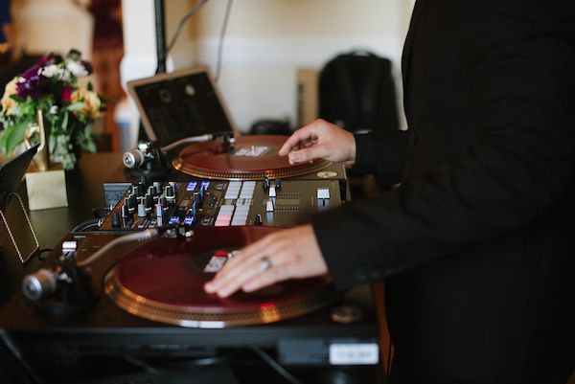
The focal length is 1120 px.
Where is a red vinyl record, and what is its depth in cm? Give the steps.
Pixel: (187, 274)
Edge pixels: (108, 274), (334, 295)
Span in pixels = √((334 - 108)² + (295 - 274)²) = 227 px
True span ≈ 33.4 cm
Distance = focal length · true span / span in pixels = 1120 · 33.4 / 227 = 164.8 cm
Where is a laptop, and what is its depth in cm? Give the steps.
Pixel: (180, 105)
Edge pixels: (130, 95), (229, 114)
Span in pixels = √((229 - 130)² + (114 - 95)²) = 101 px
True span ≈ 24.4 cm
Distance = focal length · true span / span in pixels = 1120 · 24.4 / 101 = 270.6 cm
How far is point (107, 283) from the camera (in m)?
1.696
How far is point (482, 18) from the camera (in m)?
1.695
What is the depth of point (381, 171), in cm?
213.8
